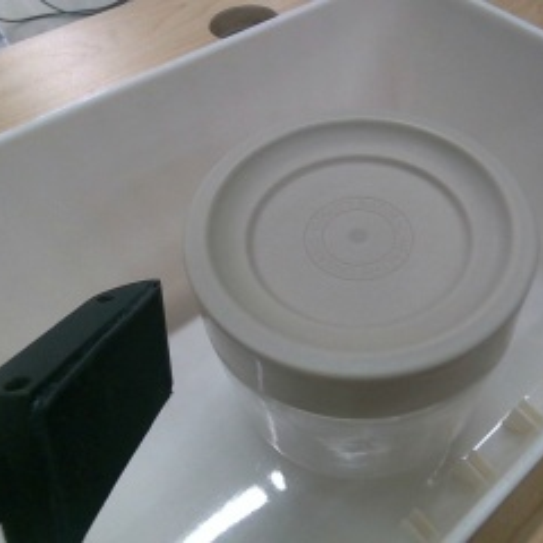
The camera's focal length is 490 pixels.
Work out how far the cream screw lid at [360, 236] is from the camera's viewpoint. 11 cm
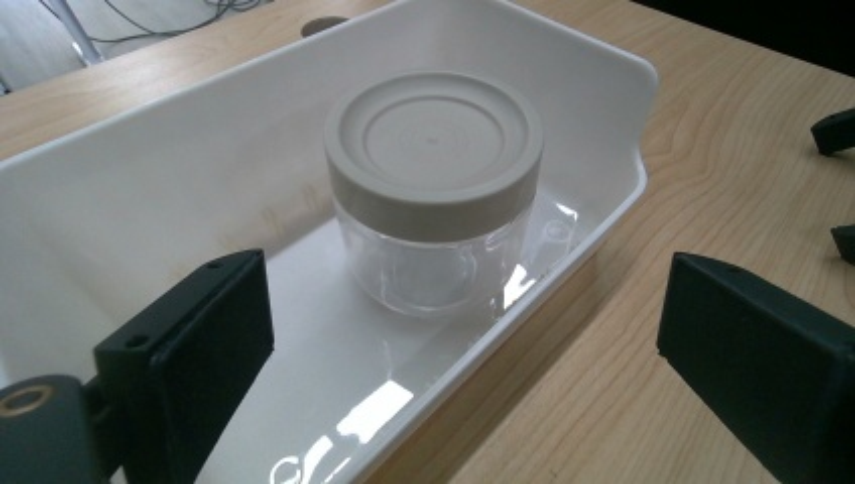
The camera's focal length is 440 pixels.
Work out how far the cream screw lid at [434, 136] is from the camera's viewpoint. 16 cm
